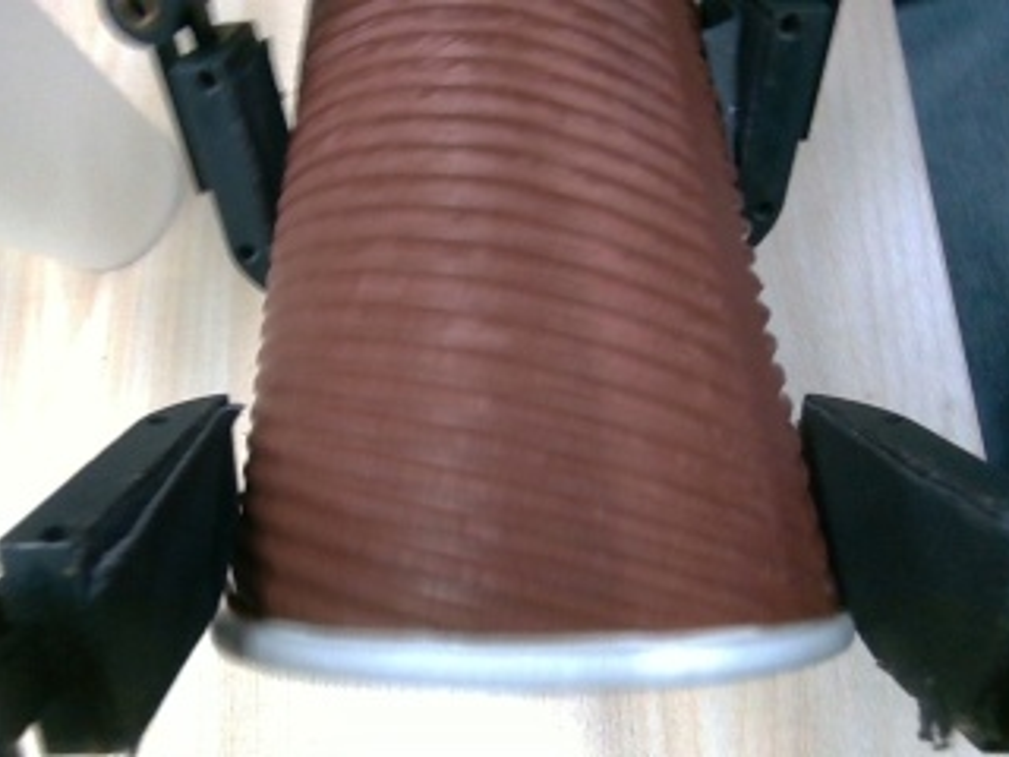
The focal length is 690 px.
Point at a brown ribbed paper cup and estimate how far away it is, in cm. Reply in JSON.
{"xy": [531, 522], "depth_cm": 6.4}
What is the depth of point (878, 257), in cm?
16.3
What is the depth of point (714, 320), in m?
0.073
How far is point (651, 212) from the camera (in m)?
0.073
